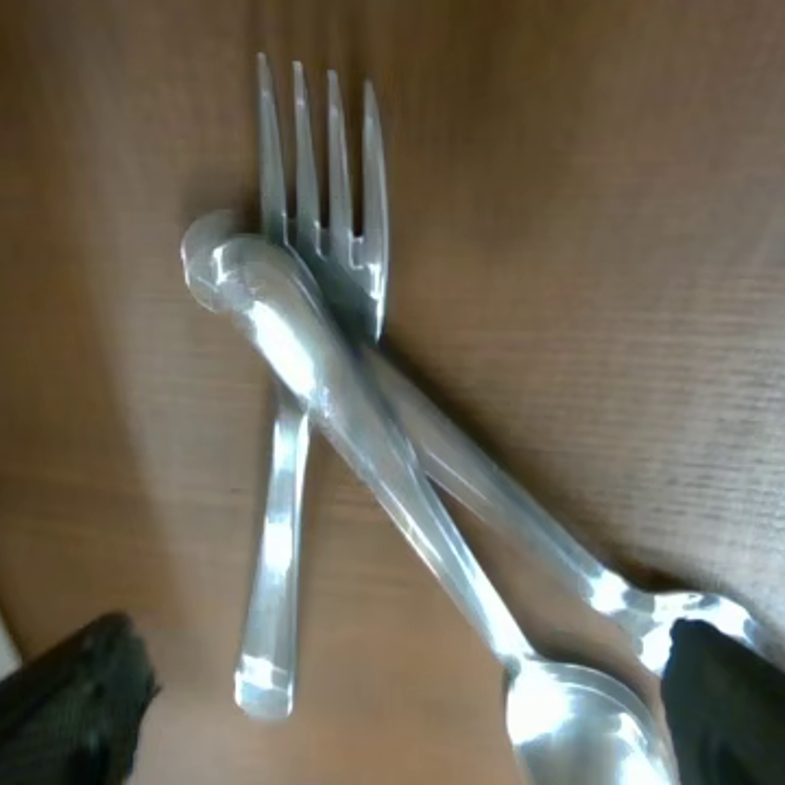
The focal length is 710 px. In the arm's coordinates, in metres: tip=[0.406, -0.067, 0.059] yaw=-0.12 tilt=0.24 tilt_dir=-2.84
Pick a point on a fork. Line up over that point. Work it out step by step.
Fork: at (345, 258)
Spot straight below the gripper: (469, 403)
Gap right in the picture ≈ -0.026 m
Gap up in the picture ≈ 0.030 m
Picture right, in the arm's axes = (cos(yaw), sin(yaw)) = (cos(-0.12), sin(-0.12)) = (0.993, -0.120)
Picture up, in the arm's axes = (-sin(yaw), cos(yaw)) = (0.120, 0.993)
Move = gap right × picture right + gap up × picture up = -0.026 × (0.993, -0.120) + 0.030 × (0.120, 0.993) = (-0.022, 0.033) m
New position = tip + move = (0.406, -0.067) + (-0.022, 0.033) = (0.384, -0.034) m
Length of the move = √((-0.022)² + 0.033²) = 0.040 m
Lined up before moving (within 0.02 m)? 0.040 ≥ 0.02, so no
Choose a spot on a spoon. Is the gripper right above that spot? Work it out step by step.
Spoon: at (583, 729)
Spot straight below the gripper: (469, 403)
Gap right in the picture ≈ 0.036 m
Gap up in the picture ≈ -0.089 m
Picture right, in the arm's axes = (cos(yaw), sin(yaw)) = (cos(-0.12), sin(-0.12)) = (0.993, -0.120)
Picture up, in the arm's axes = (-sin(yaw), cos(yaw)) = (0.120, 0.993)
Move = gap right × picture right + gap up × picture up = 0.036 × (0.993, -0.120) + (-0.089) × (0.120, 0.993) = (0.025, -0.093) m
New position = tip + move = (0.406, -0.067) + (0.025, -0.093) = (0.431, -0.160) m
Length of the move = √(0.025² + (-0.093)²) = 0.096 m
Lined up (within 0.02 m)? 0.096 ≥ 0.02, so no
